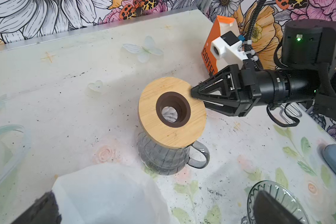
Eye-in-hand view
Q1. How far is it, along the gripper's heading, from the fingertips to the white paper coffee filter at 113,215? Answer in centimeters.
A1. 7.2 cm

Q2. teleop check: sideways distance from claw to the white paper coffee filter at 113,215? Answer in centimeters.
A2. left by 4.4 cm

